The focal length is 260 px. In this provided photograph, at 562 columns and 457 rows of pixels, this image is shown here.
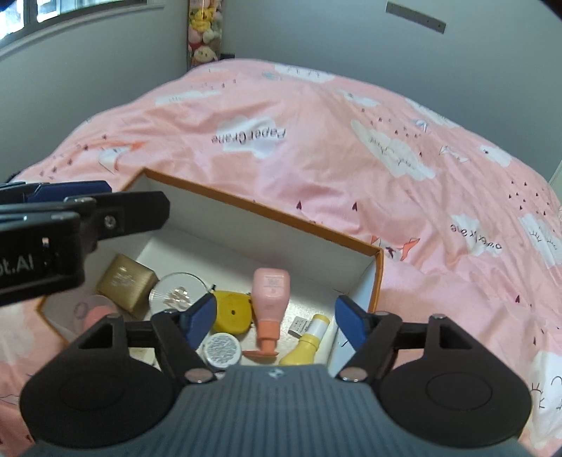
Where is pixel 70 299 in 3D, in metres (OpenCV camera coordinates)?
(-0.229, 0.069, 0.220)

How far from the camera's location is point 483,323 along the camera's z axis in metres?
0.23

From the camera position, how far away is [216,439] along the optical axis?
0.04 metres

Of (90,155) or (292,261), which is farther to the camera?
(90,155)

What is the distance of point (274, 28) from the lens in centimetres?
148.0

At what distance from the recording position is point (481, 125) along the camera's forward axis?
1.42m

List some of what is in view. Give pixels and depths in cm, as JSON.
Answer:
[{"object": "box", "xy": [376, 281], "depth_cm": 23.7}]

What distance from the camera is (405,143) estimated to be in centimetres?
61.8

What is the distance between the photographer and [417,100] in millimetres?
1536

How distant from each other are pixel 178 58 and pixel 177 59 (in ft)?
0.05

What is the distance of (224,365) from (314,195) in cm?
30.6

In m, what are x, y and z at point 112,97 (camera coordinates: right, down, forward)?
(-1.030, -0.881, 1.242)

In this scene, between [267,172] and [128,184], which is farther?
[267,172]

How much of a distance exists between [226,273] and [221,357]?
12.0 cm

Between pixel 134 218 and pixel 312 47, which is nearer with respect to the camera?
pixel 134 218

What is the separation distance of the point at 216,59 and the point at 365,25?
1.15 metres

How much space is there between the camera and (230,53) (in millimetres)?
1715

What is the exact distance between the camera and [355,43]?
1.40 metres
